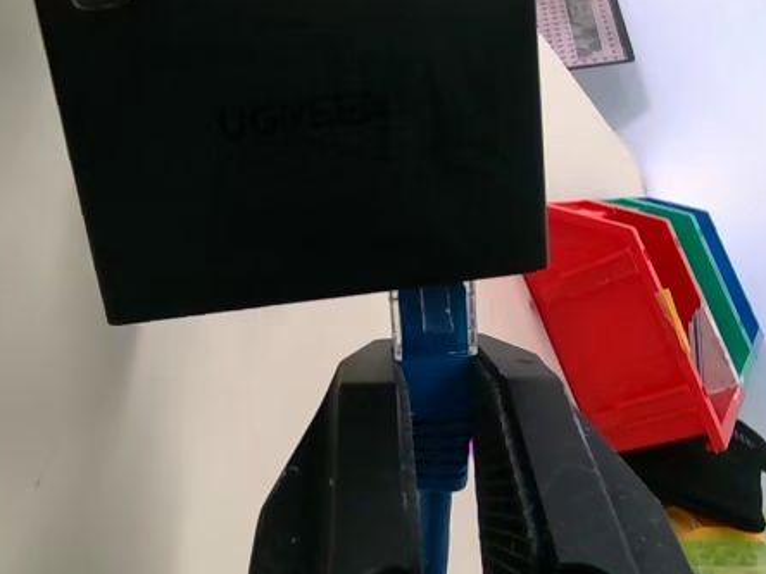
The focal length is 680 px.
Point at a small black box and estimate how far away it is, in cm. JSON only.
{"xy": [304, 116], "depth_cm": 8.2}
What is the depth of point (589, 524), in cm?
6.1
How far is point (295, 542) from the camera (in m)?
0.064
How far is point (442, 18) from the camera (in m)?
0.079
